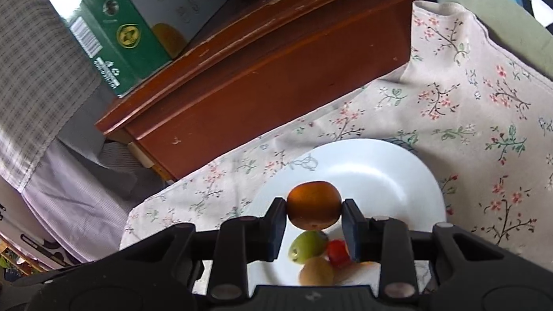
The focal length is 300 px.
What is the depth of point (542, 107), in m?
0.170
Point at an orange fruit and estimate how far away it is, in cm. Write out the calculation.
Location: (313, 204)
Opposite edges: (312, 181), (316, 229)
Span in the image = sqrt((316 - 312)**2 + (229 - 181)**2) = 48 px
Actual span ~ 2.4 cm
Distance = focal length * actual span / span in the image = 300 * 2.4 / 48 = 15.0 cm
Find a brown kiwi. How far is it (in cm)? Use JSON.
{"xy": [316, 272], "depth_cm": 21.2}
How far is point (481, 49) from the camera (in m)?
0.226
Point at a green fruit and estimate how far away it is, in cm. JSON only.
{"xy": [306, 246], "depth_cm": 23.3}
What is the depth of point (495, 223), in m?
0.194
